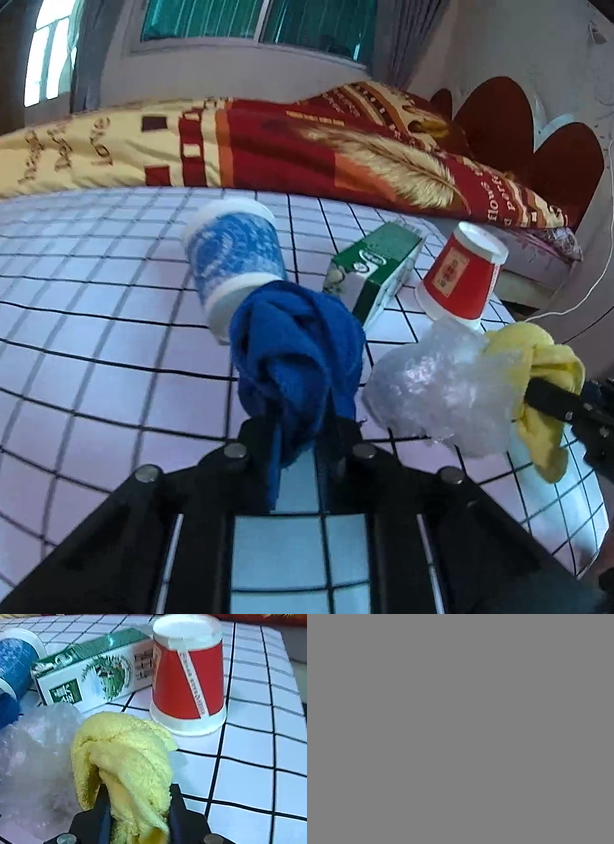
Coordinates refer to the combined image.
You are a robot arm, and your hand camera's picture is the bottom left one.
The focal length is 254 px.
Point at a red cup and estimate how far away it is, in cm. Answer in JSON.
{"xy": [188, 678], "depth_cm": 17.1}
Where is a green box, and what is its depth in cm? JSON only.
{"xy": [93, 678], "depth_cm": 21.8}
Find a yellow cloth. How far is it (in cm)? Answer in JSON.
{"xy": [122, 764], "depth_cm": 9.9}
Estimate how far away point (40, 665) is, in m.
0.207
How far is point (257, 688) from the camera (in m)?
0.243
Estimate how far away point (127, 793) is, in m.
0.098
